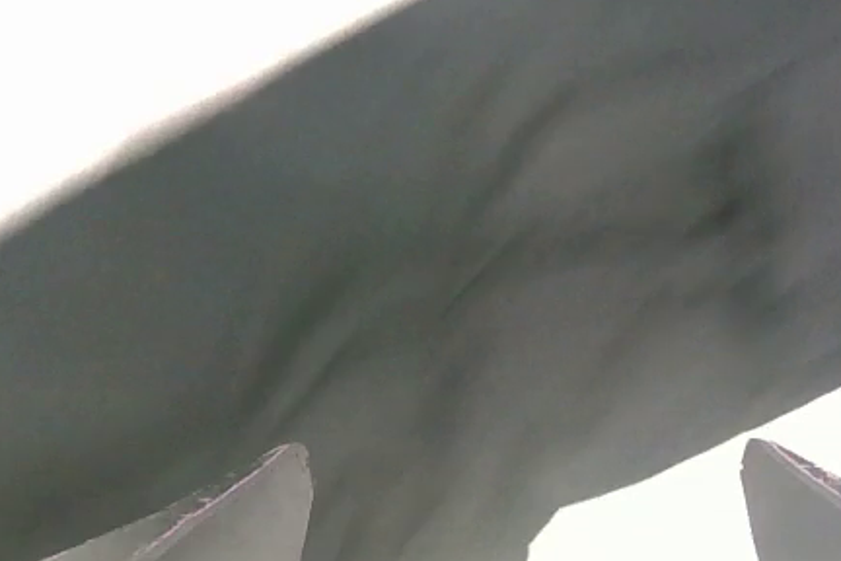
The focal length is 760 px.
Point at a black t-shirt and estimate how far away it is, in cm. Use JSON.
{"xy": [548, 224], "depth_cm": 31.5}
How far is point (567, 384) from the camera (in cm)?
33.5
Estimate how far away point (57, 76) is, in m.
0.24
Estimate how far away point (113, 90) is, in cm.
24.7
